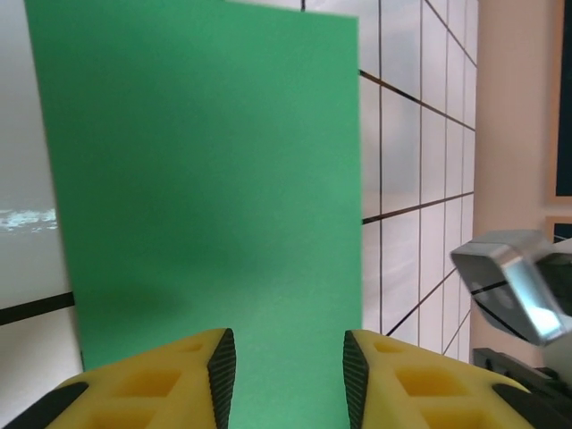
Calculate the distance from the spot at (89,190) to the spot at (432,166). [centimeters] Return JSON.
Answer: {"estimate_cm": 35.6}
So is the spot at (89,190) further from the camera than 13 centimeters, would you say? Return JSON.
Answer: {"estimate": false}
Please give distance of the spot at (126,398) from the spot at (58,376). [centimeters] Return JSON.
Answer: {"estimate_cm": 5.1}
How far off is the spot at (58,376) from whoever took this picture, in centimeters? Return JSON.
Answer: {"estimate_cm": 9.6}
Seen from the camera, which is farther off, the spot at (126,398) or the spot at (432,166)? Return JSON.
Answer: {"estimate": "spot at (432,166)"}
